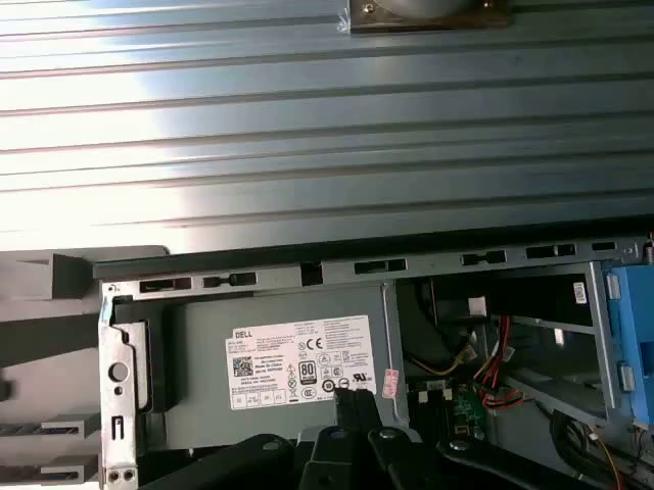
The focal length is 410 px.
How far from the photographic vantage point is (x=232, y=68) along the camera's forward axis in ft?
1.29

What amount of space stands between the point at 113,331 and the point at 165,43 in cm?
31.8

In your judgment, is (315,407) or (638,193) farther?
(638,193)

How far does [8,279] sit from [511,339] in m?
0.46

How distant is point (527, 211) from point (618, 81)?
0.544ft

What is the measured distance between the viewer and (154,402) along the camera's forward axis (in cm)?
20.1

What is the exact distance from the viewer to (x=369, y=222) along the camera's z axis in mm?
381

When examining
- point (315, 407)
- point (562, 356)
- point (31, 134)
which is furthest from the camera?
point (31, 134)

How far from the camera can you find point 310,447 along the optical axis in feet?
0.35

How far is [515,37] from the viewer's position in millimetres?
403

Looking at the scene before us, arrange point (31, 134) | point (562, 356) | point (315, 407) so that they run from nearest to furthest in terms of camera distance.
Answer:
point (315, 407)
point (562, 356)
point (31, 134)

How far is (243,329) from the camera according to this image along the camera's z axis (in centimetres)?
21.6

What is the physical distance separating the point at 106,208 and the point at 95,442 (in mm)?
211

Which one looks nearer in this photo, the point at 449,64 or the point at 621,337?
the point at 621,337

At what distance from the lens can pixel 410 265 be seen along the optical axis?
0.21 m

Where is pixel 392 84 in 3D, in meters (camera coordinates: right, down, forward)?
(0.065, -0.163, 0.394)

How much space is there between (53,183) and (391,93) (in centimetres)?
33.7

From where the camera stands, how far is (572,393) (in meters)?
0.27

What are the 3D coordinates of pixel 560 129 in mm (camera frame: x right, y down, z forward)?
(230, -120, 394)

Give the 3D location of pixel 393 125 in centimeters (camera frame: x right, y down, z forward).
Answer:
(6.5, -12.2, 39.1)

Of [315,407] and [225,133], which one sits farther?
[225,133]

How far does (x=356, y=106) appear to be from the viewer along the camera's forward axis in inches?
15.41

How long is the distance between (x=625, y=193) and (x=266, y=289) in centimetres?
37.7
